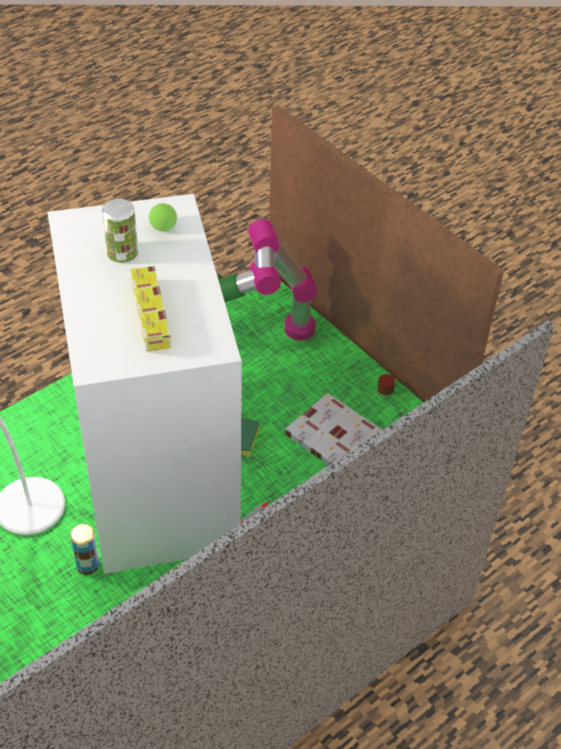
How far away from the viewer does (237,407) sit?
2.268 meters

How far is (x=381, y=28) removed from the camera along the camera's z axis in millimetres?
5359

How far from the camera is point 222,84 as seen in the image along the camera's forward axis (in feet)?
16.448

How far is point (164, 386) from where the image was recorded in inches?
85.52

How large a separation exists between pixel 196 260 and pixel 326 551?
0.667 meters

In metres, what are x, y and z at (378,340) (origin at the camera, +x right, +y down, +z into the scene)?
(0.264, -0.091, 3.038)

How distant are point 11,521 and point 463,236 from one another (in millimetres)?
2346

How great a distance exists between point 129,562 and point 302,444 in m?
0.544

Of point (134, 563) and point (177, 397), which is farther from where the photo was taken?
point (134, 563)

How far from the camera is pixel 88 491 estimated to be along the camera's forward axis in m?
2.750

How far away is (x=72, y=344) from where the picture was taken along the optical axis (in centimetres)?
218.4

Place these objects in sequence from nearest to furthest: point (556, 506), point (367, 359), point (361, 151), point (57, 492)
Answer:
1. point (57, 492)
2. point (367, 359)
3. point (556, 506)
4. point (361, 151)

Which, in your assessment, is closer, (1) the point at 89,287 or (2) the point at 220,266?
(1) the point at 89,287

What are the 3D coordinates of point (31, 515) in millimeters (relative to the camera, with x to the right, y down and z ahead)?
(-589, 333, 2678)

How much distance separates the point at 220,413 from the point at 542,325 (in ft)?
2.396

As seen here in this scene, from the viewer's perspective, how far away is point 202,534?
2571 millimetres

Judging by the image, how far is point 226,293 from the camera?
286.3 cm

